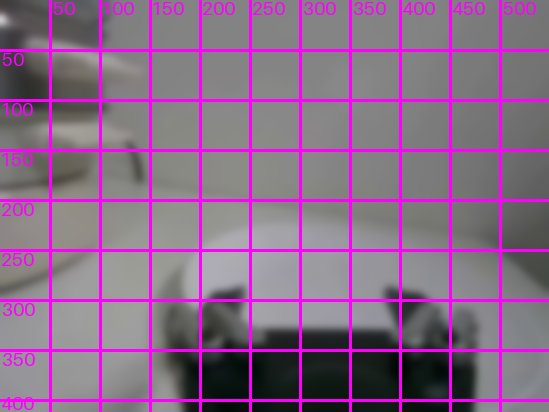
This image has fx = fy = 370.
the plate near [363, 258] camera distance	43.7 cm.
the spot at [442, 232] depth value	61.6 cm.
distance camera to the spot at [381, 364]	13.8 cm.
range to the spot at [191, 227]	50.0 cm.
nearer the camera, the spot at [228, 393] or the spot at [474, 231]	The spot at [228, 393].
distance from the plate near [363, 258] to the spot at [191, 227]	23.0 cm.
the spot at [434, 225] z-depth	62.0 cm.
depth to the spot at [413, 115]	57.9 cm.
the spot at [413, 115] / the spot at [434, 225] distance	19.2 cm.
